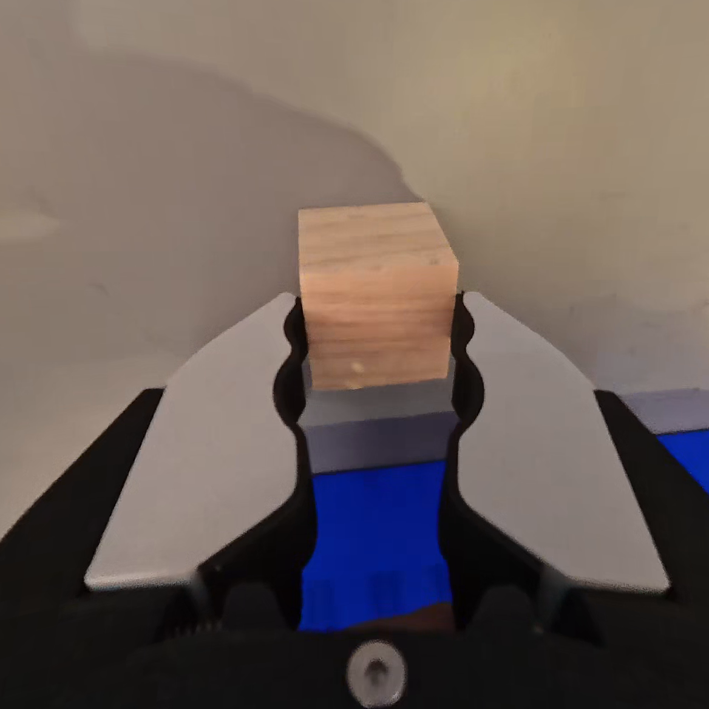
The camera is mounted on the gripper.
**Question:** Distance between the spot at (694, 273) and the spot at (87, 276) please
Use centimetres.
**Answer:** 20.6 cm

**Question:** Distance between the spot at (25, 139) and the spot at (312, 68) please
Use centimetres.
**Answer:** 7.4 cm

**Question:** Distance between the spot at (550, 30) and the spot at (196, 501) please
Use centimetres.
**Answer:** 13.4 cm

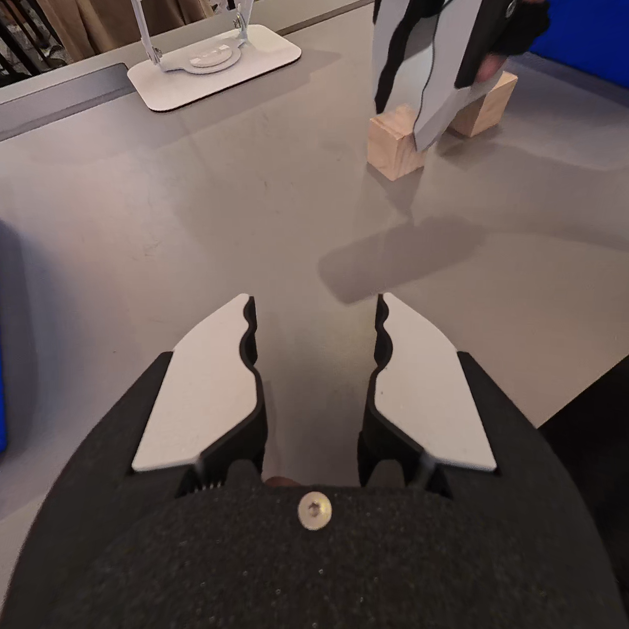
**Question:** Distance between the spot at (608, 158) and the spot at (363, 312) please
Use centimetres.
**Answer:** 26.3 cm

**Question:** Distance between the spot at (531, 98) and the spot at (233, 273) please
Use centimetres.
**Answer:** 36.0 cm

**Question:** Distance between the spot at (234, 216) and the spot at (291, 253) please
Use centimetres.
**Answer:** 7.2 cm

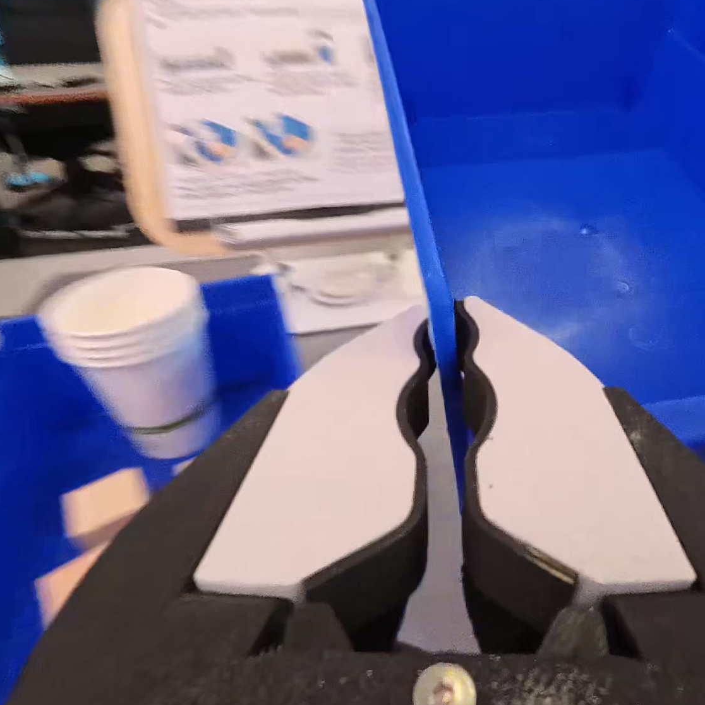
**Question:** Distance between the spot at (490, 125) and the spot at (38, 202) please
Use centimetres.
**Answer:** 313.5 cm

**Question:** Distance between the spot at (12, 502) and the spot at (698, 610) please
Use centimetres.
**Answer:** 44.2 cm

**Question:** Distance between the spot at (163, 142) and the spot at (556, 395) please
Use centimetres.
**Answer:** 47.7 cm

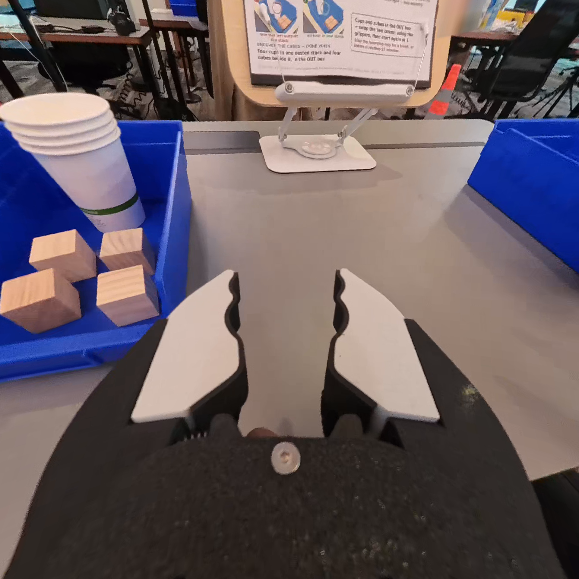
**Question:** Distance between the spot at (502, 463) and the spot at (80, 197) please
Use centimetres.
**Answer:** 38.5 cm

**Question:** Distance between the spot at (75, 120) and the spot at (285, 157) please
Use centimetres.
**Answer:** 34.5 cm

**Question:** Distance between the spot at (291, 6) and the spot at (65, 217) please
Use centimetres.
**Answer:** 41.2 cm

